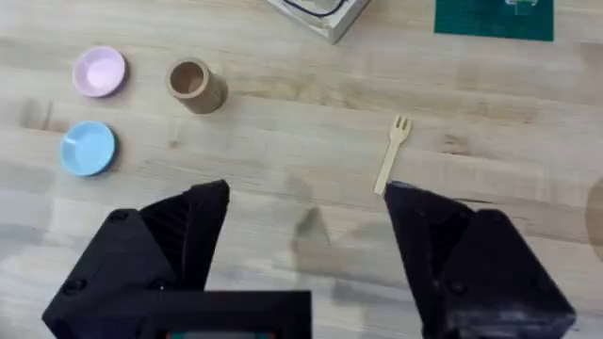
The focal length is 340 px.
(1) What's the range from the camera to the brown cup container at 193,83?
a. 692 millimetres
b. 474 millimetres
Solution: b. 474 millimetres
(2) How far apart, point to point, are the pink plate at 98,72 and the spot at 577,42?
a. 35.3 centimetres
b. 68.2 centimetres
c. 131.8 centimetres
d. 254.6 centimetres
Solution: b. 68.2 centimetres
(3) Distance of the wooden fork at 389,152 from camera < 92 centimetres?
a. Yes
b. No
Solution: a. Yes
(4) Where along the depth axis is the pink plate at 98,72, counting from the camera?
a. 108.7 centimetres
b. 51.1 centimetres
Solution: b. 51.1 centimetres
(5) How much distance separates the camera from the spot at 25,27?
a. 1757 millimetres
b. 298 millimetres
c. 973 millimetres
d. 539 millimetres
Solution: d. 539 millimetres
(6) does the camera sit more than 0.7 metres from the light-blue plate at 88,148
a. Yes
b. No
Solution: b. No
